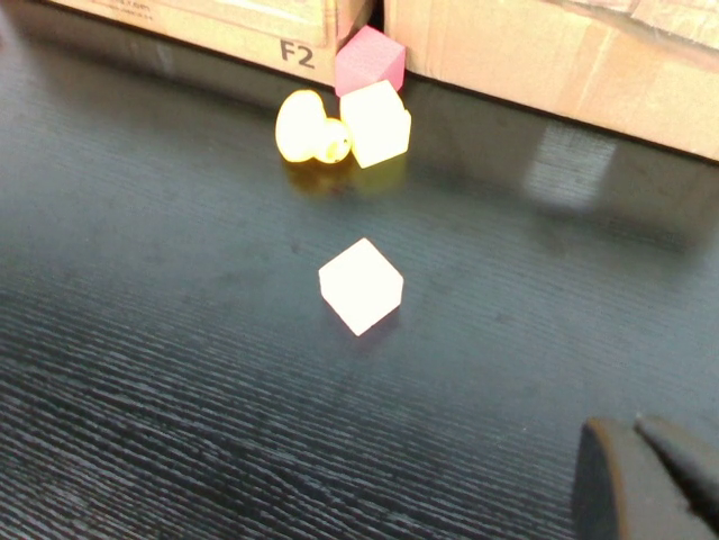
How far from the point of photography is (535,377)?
402 mm

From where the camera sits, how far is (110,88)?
492 mm

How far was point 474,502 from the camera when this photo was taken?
1.209 ft

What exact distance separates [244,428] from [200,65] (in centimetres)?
27.6

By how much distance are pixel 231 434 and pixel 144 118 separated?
0.24m

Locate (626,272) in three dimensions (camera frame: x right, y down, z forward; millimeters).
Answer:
(171, -8, 437)

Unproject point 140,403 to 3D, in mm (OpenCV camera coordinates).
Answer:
(-123, 67, 390)

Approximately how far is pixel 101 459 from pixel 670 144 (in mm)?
424

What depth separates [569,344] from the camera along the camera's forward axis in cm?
41.3

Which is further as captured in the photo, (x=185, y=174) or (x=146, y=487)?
(x=185, y=174)

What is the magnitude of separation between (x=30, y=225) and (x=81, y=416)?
0.14 meters

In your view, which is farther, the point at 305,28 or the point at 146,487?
the point at 305,28

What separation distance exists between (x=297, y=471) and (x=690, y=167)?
1.121 feet

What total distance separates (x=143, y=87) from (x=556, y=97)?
29.6 centimetres

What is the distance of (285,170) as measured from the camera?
468 mm

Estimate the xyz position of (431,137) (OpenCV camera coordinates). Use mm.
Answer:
(53, -105, 486)

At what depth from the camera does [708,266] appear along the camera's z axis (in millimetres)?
442

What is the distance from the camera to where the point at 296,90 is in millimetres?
506

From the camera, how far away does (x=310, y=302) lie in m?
0.42

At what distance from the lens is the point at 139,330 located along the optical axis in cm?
41.0
